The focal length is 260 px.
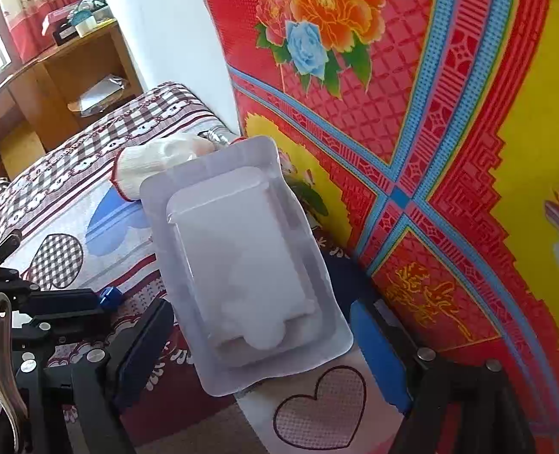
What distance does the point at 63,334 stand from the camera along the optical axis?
11.9cm

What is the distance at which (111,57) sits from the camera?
0.941 metres

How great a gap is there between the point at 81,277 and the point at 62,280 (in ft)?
0.090

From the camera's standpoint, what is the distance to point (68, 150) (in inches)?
10.91

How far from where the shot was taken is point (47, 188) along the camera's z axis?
243mm

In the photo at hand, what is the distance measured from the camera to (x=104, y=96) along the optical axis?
3.418 feet

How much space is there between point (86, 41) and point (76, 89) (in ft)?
1.028

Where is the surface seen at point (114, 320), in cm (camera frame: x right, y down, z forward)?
(-12.6, 7.2, 16.4)

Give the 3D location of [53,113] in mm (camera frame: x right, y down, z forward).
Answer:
(-1258, -657, 961)

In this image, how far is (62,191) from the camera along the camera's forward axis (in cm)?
23.8

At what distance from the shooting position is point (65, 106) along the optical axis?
0.994 metres

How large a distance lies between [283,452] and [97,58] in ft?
5.227

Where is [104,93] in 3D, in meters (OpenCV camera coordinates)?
(-0.925, -0.730, 1.044)

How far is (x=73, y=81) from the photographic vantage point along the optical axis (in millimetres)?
917

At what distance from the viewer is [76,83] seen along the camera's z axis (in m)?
0.943
